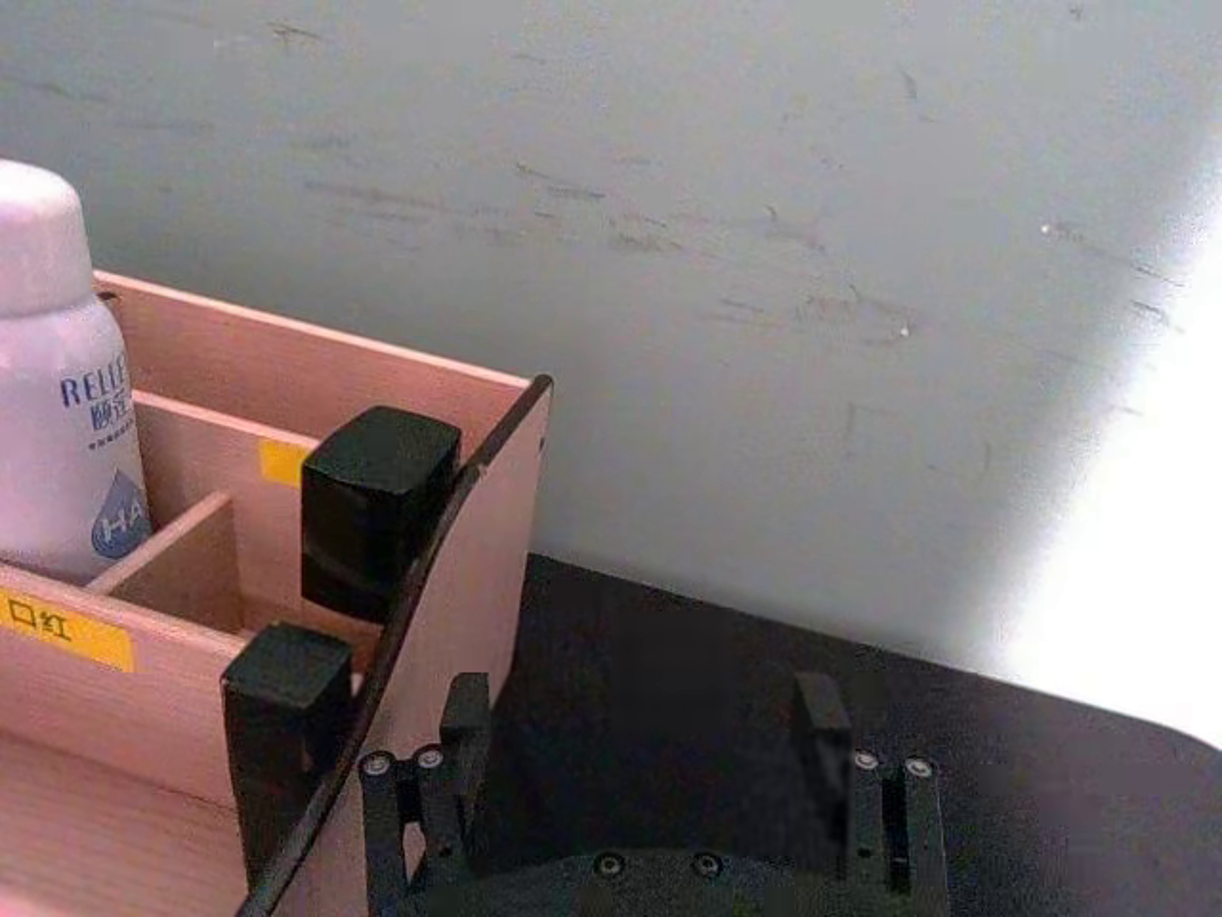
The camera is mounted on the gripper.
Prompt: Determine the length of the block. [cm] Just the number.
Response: 5.3

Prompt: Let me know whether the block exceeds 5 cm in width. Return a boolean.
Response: false

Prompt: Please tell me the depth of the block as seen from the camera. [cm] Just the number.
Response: 17.0

